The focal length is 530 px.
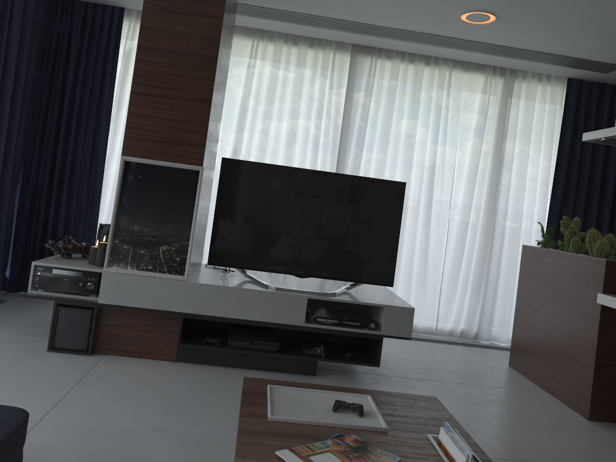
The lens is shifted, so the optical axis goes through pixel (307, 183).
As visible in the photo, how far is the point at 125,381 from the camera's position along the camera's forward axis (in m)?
2.84

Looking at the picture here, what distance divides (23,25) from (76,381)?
2.91 meters

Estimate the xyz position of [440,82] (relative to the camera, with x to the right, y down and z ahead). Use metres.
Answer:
(1.23, -0.94, 4.93)

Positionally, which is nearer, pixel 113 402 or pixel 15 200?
pixel 113 402

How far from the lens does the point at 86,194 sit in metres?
4.60

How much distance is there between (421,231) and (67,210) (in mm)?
3154

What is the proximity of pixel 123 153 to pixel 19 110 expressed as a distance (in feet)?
5.27

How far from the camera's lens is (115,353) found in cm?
321

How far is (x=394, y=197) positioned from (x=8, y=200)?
317 cm

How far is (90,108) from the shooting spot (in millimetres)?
4635

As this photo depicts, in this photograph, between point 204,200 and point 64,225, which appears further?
point 64,225

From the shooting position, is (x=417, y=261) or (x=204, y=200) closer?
(x=204, y=200)

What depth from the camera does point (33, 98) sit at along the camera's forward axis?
4.57 metres

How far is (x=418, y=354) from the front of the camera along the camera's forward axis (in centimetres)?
420

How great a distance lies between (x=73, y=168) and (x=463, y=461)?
13.3ft

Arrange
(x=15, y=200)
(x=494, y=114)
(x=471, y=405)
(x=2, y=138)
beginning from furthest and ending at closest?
1. (x=494, y=114)
2. (x=15, y=200)
3. (x=2, y=138)
4. (x=471, y=405)

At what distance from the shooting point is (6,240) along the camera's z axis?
14.5ft

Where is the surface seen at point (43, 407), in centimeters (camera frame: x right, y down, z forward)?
(-119, 101, 239)

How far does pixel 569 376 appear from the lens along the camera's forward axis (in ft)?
11.2

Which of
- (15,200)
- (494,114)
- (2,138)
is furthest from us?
(494,114)

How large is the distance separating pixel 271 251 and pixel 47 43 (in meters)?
2.83

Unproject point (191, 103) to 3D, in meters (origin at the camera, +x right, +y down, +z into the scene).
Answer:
(-0.72, -0.50, 3.29)

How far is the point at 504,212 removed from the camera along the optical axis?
4966 millimetres
